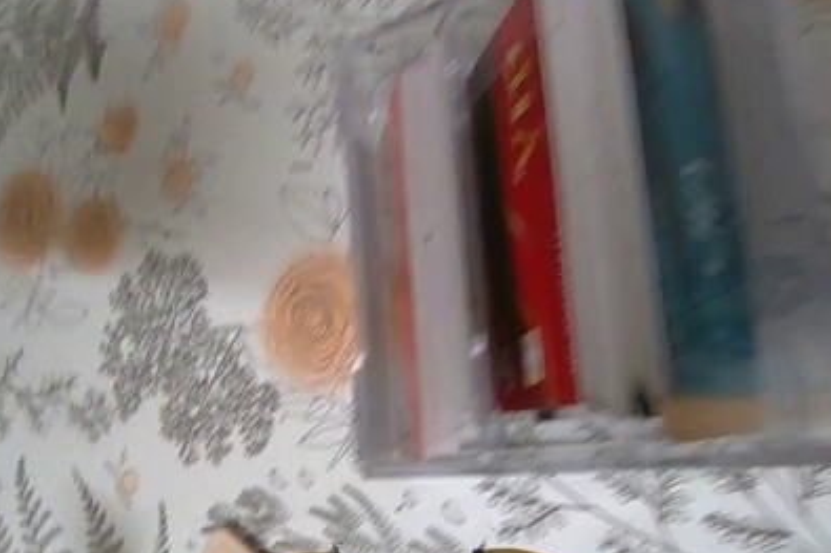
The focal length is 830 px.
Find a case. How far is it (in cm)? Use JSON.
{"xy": [596, 276], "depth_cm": 12.2}
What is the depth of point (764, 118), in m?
0.193
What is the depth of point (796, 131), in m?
0.189
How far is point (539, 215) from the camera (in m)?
0.166
